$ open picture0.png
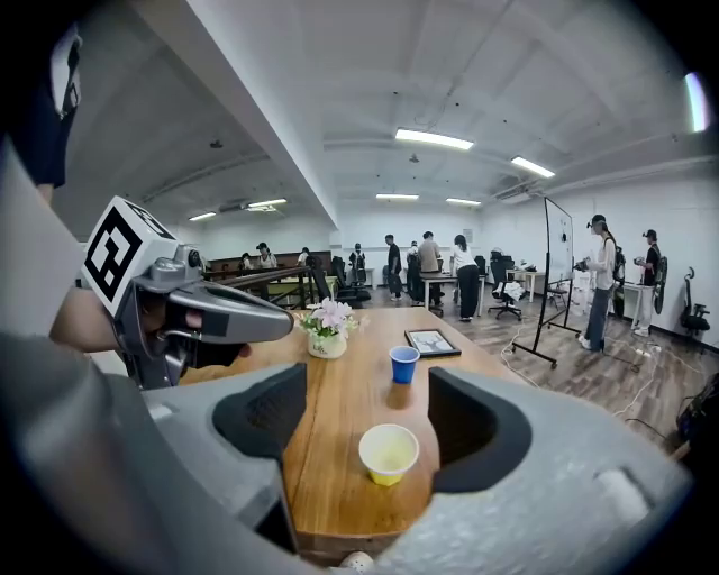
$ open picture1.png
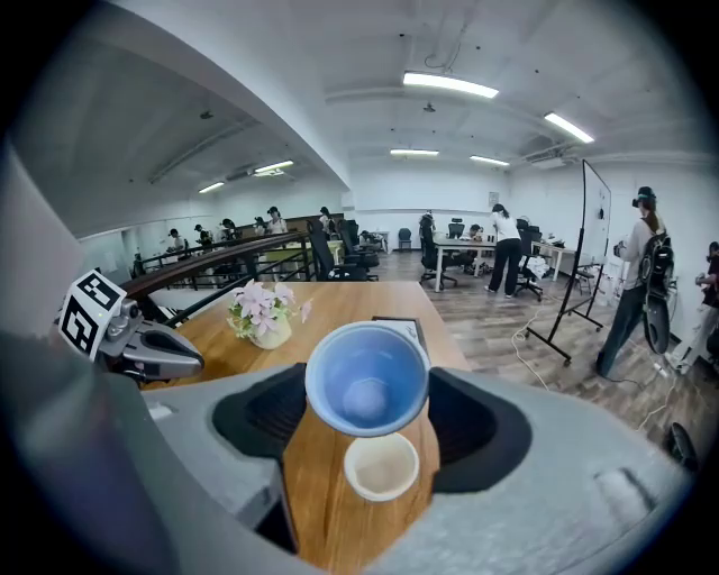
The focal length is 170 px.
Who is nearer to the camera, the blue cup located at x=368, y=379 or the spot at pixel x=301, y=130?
the blue cup located at x=368, y=379
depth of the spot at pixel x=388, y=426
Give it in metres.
0.07 m
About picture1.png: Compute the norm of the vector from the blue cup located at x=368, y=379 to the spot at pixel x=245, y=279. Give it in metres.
1.25 m
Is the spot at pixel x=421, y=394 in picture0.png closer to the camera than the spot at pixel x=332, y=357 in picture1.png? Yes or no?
no
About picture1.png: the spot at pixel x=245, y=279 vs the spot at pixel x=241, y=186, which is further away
the spot at pixel x=241, y=186
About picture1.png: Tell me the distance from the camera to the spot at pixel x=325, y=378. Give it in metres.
0.09 m
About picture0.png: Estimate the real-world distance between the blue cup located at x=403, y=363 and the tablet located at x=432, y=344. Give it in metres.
0.25 m
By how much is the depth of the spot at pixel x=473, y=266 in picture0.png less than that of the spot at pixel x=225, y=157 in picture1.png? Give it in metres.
0.78 m
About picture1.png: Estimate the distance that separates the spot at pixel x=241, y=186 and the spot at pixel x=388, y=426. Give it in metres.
7.29 m
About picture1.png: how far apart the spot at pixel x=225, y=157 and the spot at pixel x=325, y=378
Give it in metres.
6.07 m
